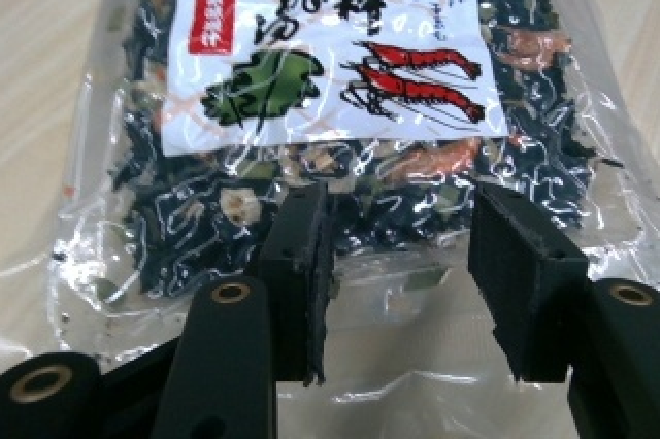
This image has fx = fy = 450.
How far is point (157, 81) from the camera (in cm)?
13.9
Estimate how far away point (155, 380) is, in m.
0.062
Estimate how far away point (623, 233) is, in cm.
12.3
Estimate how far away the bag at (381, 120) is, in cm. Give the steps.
Actual span: about 17.6 cm
Endpoints: (69, 162), (613, 89)
Span in the image = sqrt((613 - 69)^2 + (162 - 89)^2) = 549 px
Depth = focal length * actual span / span in the image = 450 * 17.6 / 549 = 14.4 cm
